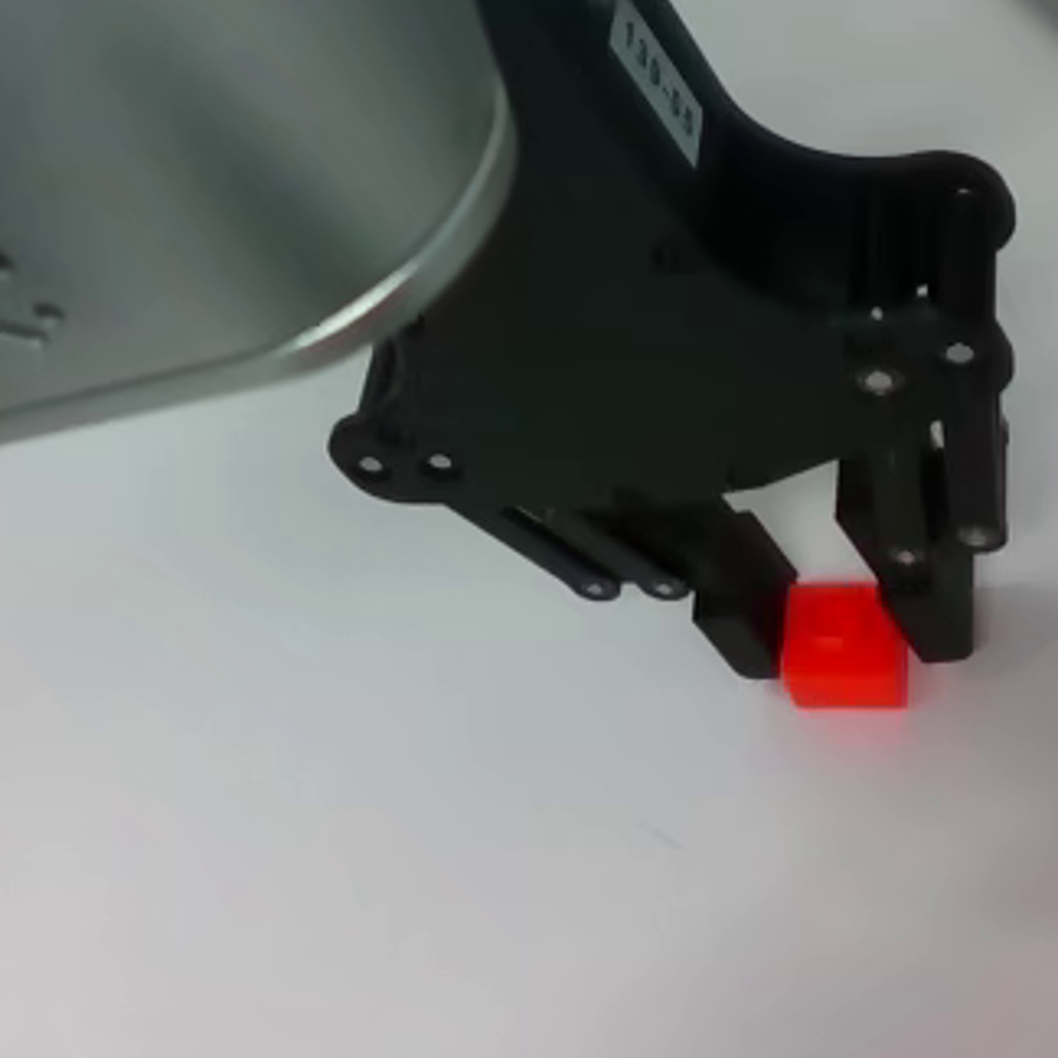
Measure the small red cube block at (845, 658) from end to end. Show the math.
Actual size: about 1.8 cm
Endpoints: (845, 582), (845, 710)
Apparent size = 710 - 582 = 128 px
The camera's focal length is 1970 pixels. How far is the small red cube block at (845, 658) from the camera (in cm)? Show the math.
Depth = focal length * actual size / apparent size = 1970 * 1.8 / 128 = 27.7 cm
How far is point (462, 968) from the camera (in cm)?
28.4
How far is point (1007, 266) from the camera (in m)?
0.317
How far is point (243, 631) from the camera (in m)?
0.339
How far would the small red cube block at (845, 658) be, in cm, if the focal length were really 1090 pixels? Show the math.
Depth = focal length * actual size / apparent size = 1090 * 1.8 / 128 = 15.3 cm
